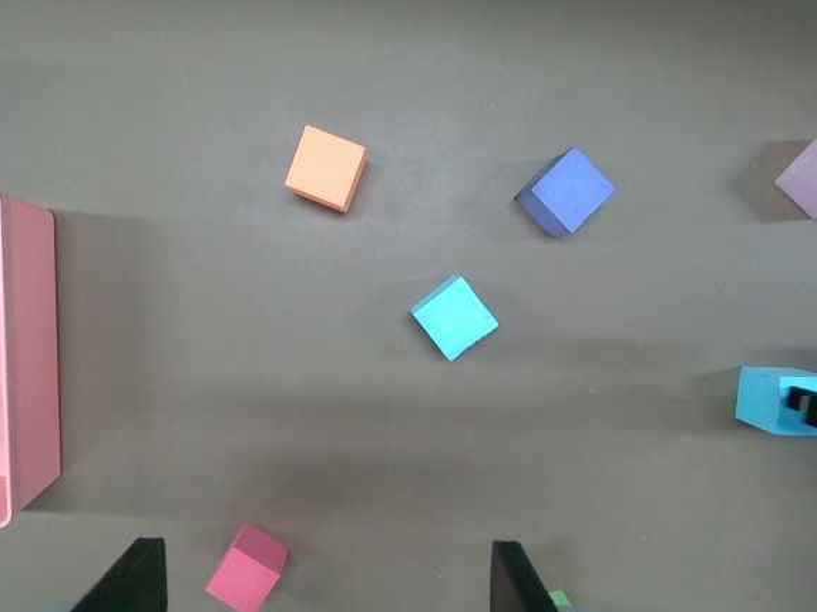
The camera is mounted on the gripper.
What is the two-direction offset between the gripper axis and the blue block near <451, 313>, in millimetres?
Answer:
right by 93 millimetres, up by 59 millimetres
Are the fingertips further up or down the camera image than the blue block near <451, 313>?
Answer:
down
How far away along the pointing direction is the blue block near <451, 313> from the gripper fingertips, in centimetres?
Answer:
approx. 37.9 centimetres
